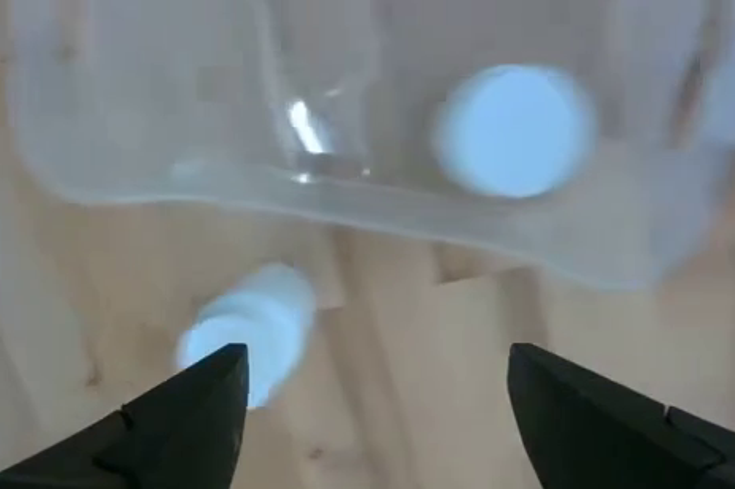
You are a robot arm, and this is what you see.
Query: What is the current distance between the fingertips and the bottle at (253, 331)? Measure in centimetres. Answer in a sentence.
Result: The bottle at (253, 331) sits 8.5 centimetres from the gripper's fingertips.
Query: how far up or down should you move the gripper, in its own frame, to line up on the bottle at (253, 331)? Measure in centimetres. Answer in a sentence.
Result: The up/down offset of the bottle at (253, 331) from the tool axis, in the gripper's frame, is 2.4 centimetres down.
